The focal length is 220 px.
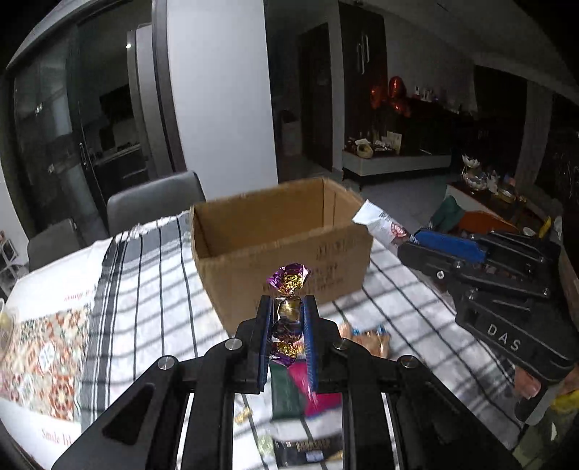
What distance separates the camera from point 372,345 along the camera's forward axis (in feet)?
0.83

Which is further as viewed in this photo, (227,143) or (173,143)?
(227,143)

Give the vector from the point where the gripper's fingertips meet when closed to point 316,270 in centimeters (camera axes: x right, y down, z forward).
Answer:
(3.8, -0.3, 15.2)

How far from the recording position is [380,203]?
2.10 metres

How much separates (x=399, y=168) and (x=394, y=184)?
0.22m

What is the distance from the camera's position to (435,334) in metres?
0.27

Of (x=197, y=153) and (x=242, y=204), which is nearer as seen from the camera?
(x=242, y=204)

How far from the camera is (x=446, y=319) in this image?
0.956 ft

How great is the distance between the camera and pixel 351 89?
6.418ft

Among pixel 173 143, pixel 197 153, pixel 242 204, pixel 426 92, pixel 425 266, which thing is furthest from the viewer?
pixel 426 92

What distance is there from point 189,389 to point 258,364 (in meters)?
0.03

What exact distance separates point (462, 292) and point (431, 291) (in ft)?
1.04

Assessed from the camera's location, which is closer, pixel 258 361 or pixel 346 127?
pixel 258 361

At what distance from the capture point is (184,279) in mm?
410

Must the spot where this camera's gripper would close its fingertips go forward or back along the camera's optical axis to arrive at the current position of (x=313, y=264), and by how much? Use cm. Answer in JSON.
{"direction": "forward", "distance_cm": 14.2}

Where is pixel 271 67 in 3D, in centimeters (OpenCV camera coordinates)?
(-24.4, -288.2, 272.3)

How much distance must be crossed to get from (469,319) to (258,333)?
0.09 meters

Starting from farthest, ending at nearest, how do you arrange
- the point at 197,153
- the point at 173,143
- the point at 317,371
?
the point at 197,153, the point at 173,143, the point at 317,371

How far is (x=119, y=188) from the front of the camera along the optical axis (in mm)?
2555

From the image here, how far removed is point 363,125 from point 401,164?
647 mm

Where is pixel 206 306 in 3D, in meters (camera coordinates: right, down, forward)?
(-0.140, 0.104, 0.357)

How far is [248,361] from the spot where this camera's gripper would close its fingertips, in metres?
0.06

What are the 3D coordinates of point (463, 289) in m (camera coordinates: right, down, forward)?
(0.089, 0.022, 0.085)

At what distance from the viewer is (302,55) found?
7.737ft

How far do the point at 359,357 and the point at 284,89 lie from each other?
3.83 meters

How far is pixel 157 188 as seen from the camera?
0.63 metres

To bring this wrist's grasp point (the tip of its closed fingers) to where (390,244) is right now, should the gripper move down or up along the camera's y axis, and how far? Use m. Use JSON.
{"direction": "up", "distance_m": 0.036}
